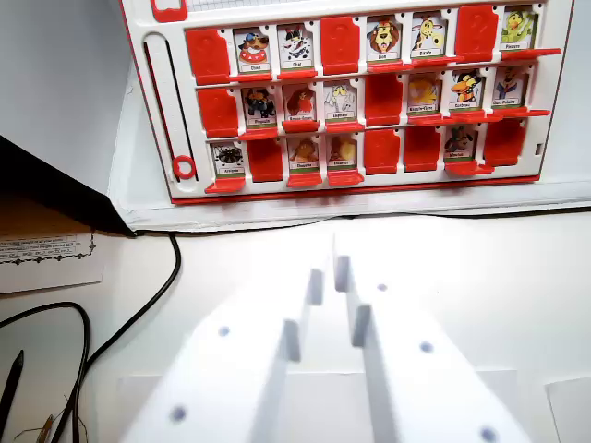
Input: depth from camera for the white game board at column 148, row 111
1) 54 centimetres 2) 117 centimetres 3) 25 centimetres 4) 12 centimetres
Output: 3) 25 centimetres
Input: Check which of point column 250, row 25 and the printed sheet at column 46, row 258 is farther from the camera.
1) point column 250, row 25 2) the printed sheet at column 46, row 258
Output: 2) the printed sheet at column 46, row 258
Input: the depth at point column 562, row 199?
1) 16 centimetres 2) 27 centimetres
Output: 2) 27 centimetres
